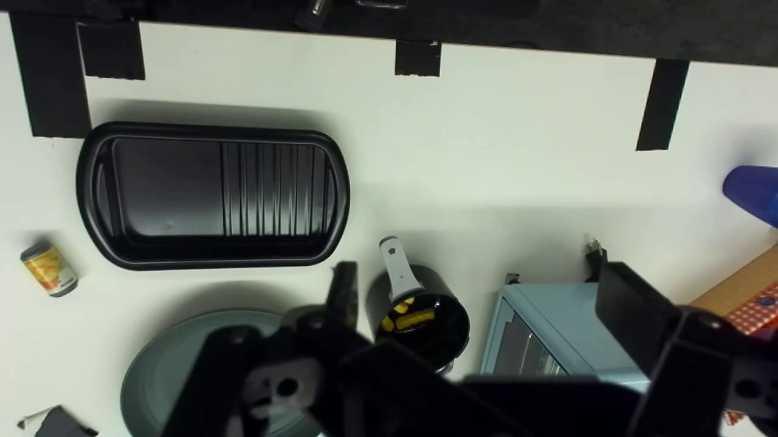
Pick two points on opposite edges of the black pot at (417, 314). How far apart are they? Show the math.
Physical size ≈ 13.8 cm
Opposite edges: (375, 279), (460, 353)
Apparent size = sqrt((460 - 375)^2 + (353 - 279)^2) = 113 px
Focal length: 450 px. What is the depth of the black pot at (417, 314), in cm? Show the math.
Depth = focal length * physical size / apparent size = 450 * 13.8 / 113 = 55.0 cm
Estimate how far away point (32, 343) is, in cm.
48.8
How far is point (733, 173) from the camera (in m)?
0.612
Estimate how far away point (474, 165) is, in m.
0.526
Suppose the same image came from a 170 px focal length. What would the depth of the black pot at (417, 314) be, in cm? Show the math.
Depth = focal length * physical size / apparent size = 170 * 13.8 / 113 = 20.8 cm
